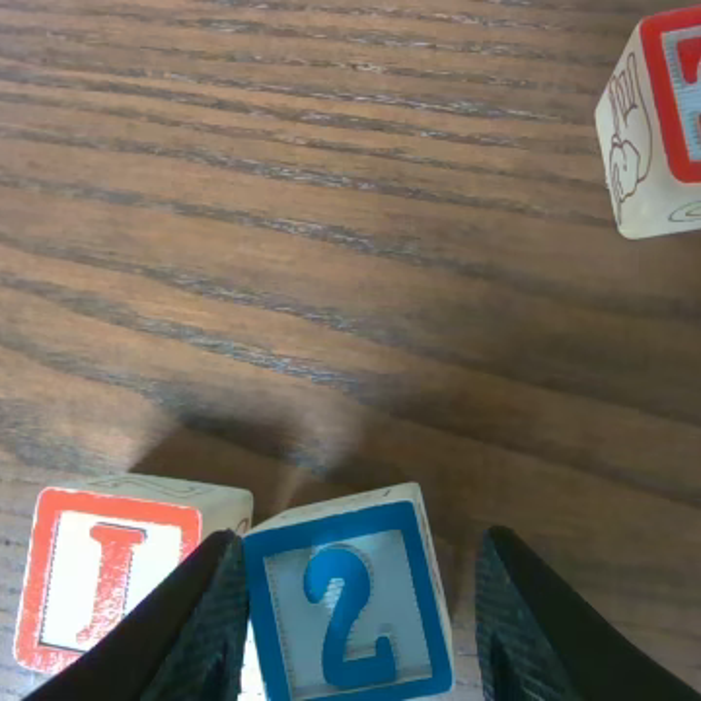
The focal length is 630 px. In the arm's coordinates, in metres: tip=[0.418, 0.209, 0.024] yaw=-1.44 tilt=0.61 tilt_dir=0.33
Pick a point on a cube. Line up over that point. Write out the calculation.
Cube: at (347, 594)
Where the gripper would land: (350, 579)
Offset right in the picture ≈ 0.000 m
Offset up in the picture ≈ -0.002 m
Picture right, in the arm's axes = (cos(yaw), sin(yaw)) = (cos(-1.44), sin(-1.44)) = (0.130, -0.991)
Picture up, in the arm's axes = (-sin(yaw), cos(yaw)) = (0.991, 0.130)
Move = offset right × picture right + offset up × picture up = 0.000 × (0.130, -0.991) + (-0.002) × (0.991, 0.130) = (-0.002, 0.000) m
New position = tip + move = (0.418, 0.209) + (-0.002, 0.000) = (0.416, 0.209) m
Distance to move = √((-0.002)² + 0.000²) = 0.002 m
Lined up before moving (within 0.02 m)? 0.002 < 0.02, so yes
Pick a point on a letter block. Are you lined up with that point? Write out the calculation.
Letter block: at (121, 524)
Where the gripper would land: (350, 579)
Offset right in the picture ≈ -0.038 m
Offset up in the picture ≈ 0.007 m
Picture right, in the arm's axes = (cos(yaw), sin(yaw)) = (cos(-1.44), sin(-1.44)) = (0.130, -0.991)
Picture up, in the arm's axes = (-sin(yaw), cos(yaw)) = (0.991, 0.130)
Move = offset right × picture right + offset up × picture up = -0.038 × (0.130, -0.991) + 0.007 × (0.991, 0.130) = (0.002, 0.039) m
New position = tip + move = (0.418, 0.209) + (0.002, 0.039) = (0.420, 0.248) m
Distance to move = √(0.002² + 0.039²) = 0.039 m
Lined up (within 0.02 m)? 0.039 ≥ 0.02, so no
